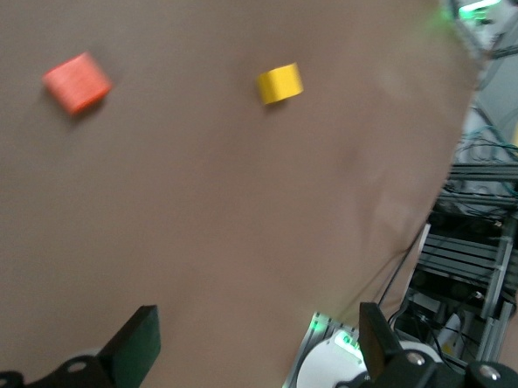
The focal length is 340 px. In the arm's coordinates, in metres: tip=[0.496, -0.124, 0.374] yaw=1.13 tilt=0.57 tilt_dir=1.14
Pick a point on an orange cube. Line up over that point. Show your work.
Orange cube: pixel (76, 82)
Where the gripper would land: (132, 210)
Gap right in the picture ≈ -0.061 m
Gap up in the picture ≈ 0.167 m
Picture right, in the arm's axes = (cos(yaw), sin(yaw)) = (cos(1.13), sin(1.13)) = (0.427, 0.904)
Picture up, in the arm's axes = (-sin(yaw), cos(yaw)) = (-0.904, 0.427)
Move = gap right * picture right + gap up * picture up = -0.061 * (0.427, 0.904) + 0.167 * (-0.904, 0.427) = (-0.177, 0.016) m
Goal = tip + move = (0.496, -0.124) + (-0.177, 0.016) = (0.319, -0.108) m
Distance to move = sqrt((-0.177)^2 + 0.016^2) = 0.178 m
Lined up before the move (within 0.02 m)? 0.178 >= 0.02, so no
